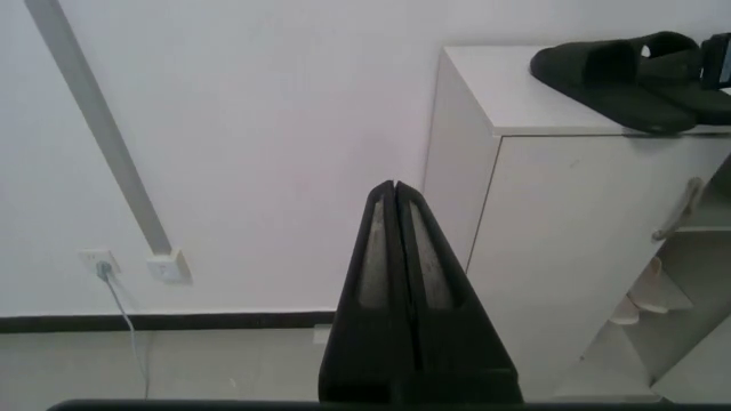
Please compare the spot at pixel (227, 38) and the cabinet at (571, 263) and say which is nearer to the camera. Reply in plain English. The cabinet at (571, 263) is in front.
Check whether the spot at pixel (455, 67) lies at a greater depth than the spot at pixel (215, 203). (yes/no) no
How far back is the spot at pixel (102, 146) relative to the spot at pixel (26, 27), as seen by the camera? Reply in plain English. I'd say 93 mm.
Need the farther of the spot at pixel (61, 208) and the spot at pixel (516, 198) from the camera. Reply in plain English. The spot at pixel (61, 208) is further.
how far the cabinet at (571, 263) from the spot at pixel (26, 27)
Reply in plain English. I'd say 767 mm.
How far is the spot at pixel (102, 146) located from the spot at pixel (215, 203)? Reply in plain English. Estimated: 195 mm.
